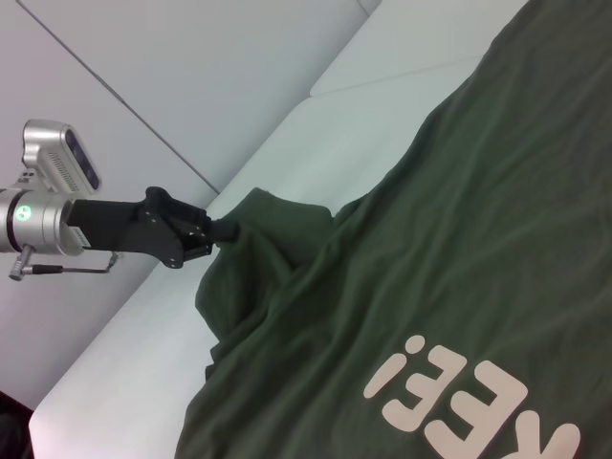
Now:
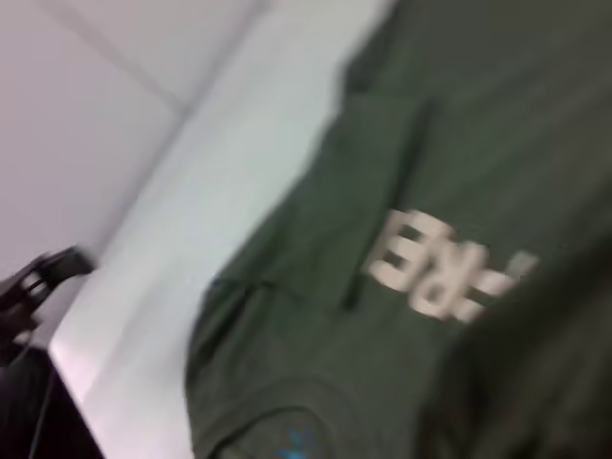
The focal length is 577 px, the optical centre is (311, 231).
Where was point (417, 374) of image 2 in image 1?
out of view
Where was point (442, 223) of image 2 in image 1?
[515, 385]
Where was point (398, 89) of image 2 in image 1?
[459, 203]
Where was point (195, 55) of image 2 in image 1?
[236, 134]
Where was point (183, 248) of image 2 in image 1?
[188, 340]
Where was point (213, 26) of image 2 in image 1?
[259, 107]
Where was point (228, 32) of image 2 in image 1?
[272, 114]
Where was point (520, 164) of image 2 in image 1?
out of view
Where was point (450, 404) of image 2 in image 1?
out of view
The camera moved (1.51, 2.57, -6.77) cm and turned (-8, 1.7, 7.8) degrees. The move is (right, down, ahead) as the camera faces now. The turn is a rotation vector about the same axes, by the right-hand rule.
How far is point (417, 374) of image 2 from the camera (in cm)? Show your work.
Match in image 1: out of view, so can't triangulate
Depth by eye ~ 31.1 cm
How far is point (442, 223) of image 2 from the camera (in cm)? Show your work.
Match in image 1: (515, 385)
Lens distortion: small
Without the rotation = (515, 385) rotated by (8, -1.7, -7.8) degrees = (504, 274)
Disparity in x = 504 - 442 = 62 px
Pixels from centre = 504 - 311 = 193 px
Depth = (focal length * move right - pixels from centre * move ahead) / disparity = (577 * 1.51 - 193 * (-6.77)) / 62 = (871.27 - (-1306.61)) / 62 = 2177.88 / 62 = 35.1 cm
